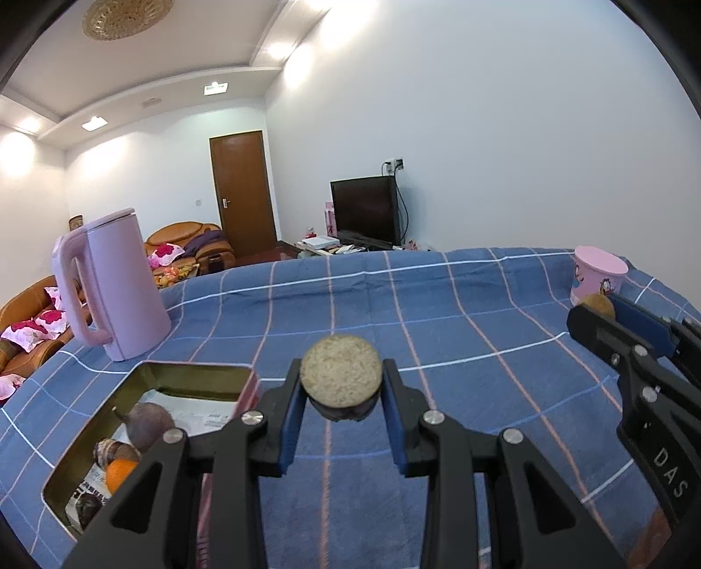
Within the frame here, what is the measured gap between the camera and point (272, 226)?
164.19 inches

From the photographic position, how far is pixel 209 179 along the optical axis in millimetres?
3421

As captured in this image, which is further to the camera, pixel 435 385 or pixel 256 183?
pixel 256 183

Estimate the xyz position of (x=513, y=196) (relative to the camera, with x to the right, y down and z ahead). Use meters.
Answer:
(0.757, -0.457, 0.948)

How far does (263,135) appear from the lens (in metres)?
3.608

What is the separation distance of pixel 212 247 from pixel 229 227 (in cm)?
102.9

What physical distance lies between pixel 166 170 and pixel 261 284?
4.109 metres

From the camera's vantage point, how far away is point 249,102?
328.0cm

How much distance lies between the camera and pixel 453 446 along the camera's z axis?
0.207ft

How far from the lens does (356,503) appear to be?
0.133m

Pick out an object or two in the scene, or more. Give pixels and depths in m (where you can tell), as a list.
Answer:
- purple fruit (147, 423): 0.150 m
- tall pink kettle (110, 285)
- metal tin (200, 377): 0.219 m

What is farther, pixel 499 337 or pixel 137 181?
pixel 137 181

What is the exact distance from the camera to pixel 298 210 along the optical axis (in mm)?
3257

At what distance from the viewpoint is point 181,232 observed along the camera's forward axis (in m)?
3.133

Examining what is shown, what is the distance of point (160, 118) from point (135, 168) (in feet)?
2.893

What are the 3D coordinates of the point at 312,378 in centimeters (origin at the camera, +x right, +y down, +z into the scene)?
(-1.2, 3.0, 9.8)

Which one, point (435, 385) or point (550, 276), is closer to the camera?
point (435, 385)

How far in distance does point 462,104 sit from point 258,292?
1.320 meters
